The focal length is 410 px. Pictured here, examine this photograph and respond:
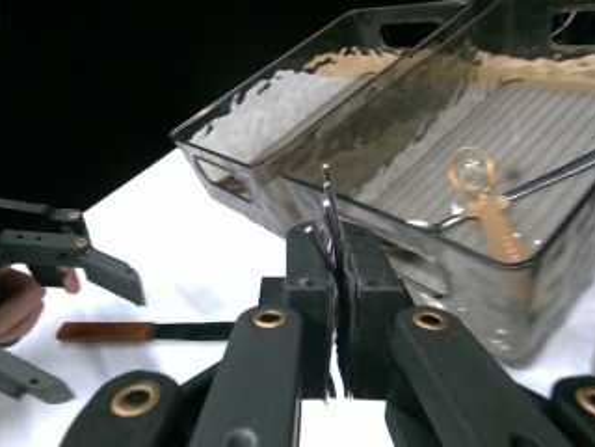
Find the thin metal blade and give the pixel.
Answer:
(330, 224)

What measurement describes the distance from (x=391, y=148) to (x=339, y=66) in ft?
0.64

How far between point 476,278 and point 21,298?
276 millimetres

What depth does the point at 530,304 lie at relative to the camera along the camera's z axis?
0.17m

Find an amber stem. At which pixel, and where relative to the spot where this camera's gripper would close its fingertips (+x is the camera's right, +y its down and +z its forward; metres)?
[488,211], offset (0.114, -0.014, 0.144)

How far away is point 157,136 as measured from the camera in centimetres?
107.6

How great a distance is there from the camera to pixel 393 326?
0.239 feet

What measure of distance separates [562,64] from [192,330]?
1.191ft

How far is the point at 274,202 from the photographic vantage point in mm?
291

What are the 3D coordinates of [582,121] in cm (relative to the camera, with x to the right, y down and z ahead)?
(21.1, -7.5, 30.3)

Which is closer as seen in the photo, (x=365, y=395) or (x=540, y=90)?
(x=365, y=395)

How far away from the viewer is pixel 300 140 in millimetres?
279

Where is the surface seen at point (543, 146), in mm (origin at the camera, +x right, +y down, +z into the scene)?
(180, -56, 299)

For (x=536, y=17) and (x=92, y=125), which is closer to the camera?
(x=536, y=17)

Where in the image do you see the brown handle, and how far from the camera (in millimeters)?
(108, 330), 304 millimeters

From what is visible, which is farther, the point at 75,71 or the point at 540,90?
the point at 75,71

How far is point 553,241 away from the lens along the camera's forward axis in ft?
0.49

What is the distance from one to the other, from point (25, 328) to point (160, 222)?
0.17m

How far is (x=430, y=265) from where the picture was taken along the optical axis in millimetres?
191

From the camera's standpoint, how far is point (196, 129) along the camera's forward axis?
390mm
